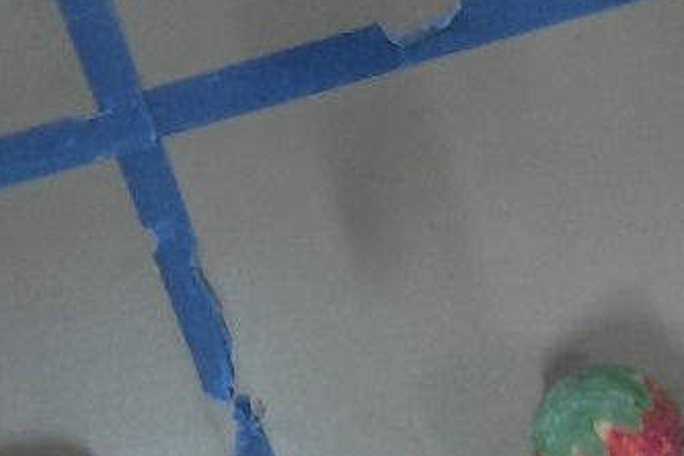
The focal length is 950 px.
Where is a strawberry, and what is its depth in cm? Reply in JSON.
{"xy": [609, 430], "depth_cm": 19.0}
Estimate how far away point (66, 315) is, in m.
0.20
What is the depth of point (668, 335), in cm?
21.3
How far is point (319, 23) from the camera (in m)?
0.19
